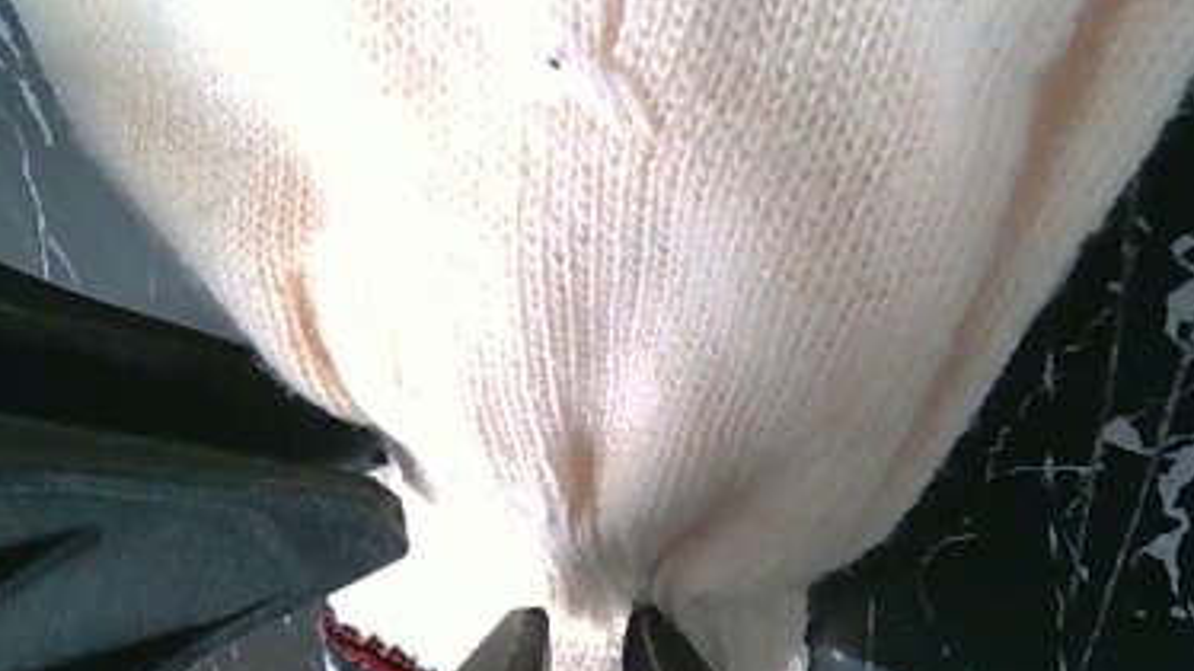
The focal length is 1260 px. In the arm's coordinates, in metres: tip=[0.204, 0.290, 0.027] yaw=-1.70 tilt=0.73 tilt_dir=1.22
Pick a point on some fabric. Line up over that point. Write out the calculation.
Fabric: at (640, 87)
Where the gripper would land: (588, 635)
Offset right in the picture ≈ 0.007 m
Offset up in the picture ≈ 0.070 m
Picture right, in the arm's axes = (cos(yaw), sin(yaw)) = (cos(-1.70), sin(-1.70)) = (-0.129, -0.992)
Picture up, in the arm's axes = (-sin(yaw), cos(yaw)) = (0.992, -0.129)
Move = offset right · picture right + offset up · picture up = 0.007 · (-0.129, -0.992) + 0.070 · (0.992, -0.129) = (0.069, -0.016) m
New position = tip + move = (0.204, 0.290) + (0.069, -0.016) = (0.273, 0.274) m
Length of the move = √(0.069² + (-0.016)²) = 0.071 m
Lined up to begin with (within 0.02 m)? 0.071 ≥ 0.02, so no
